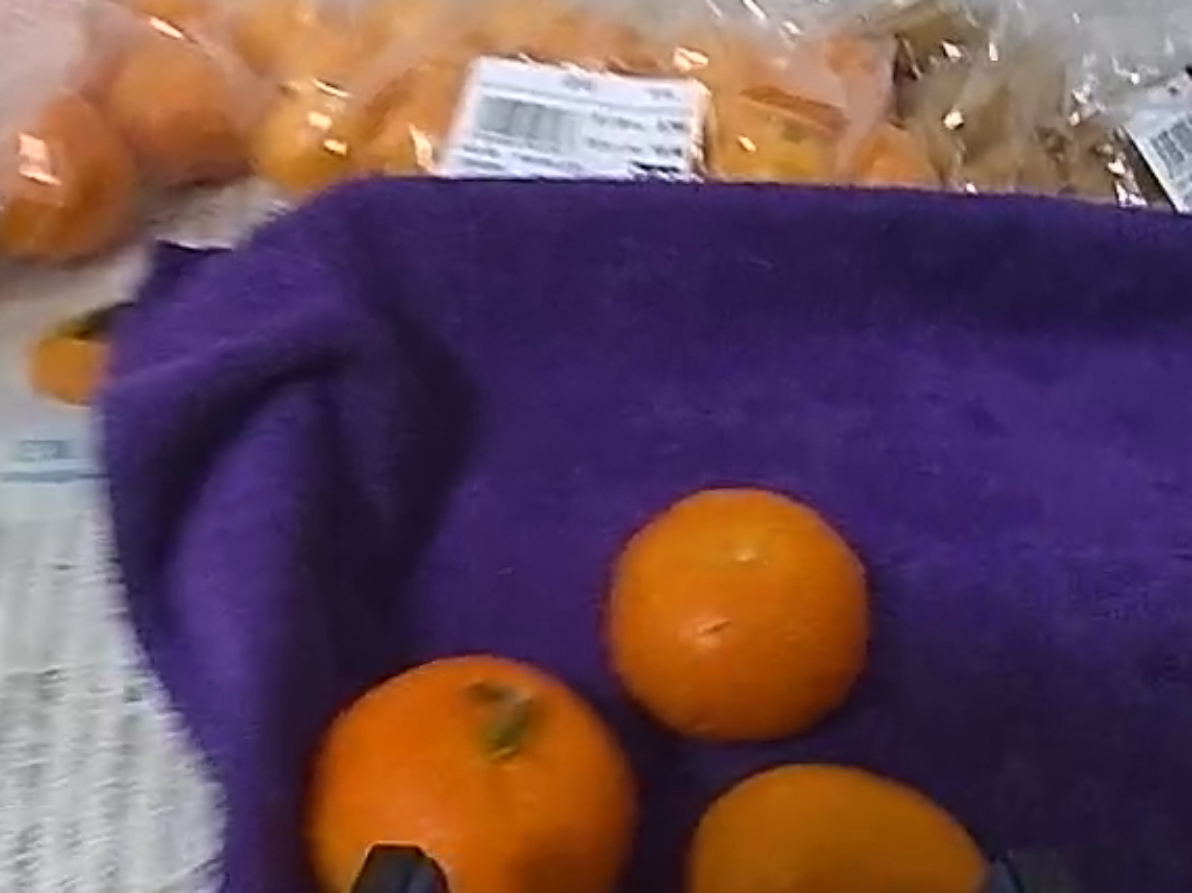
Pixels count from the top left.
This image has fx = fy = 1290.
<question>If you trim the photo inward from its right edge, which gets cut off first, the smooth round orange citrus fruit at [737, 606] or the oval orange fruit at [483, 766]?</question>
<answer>The smooth round orange citrus fruit</answer>
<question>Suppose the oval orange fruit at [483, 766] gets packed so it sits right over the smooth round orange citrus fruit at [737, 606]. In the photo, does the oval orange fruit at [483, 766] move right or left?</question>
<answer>Right</answer>
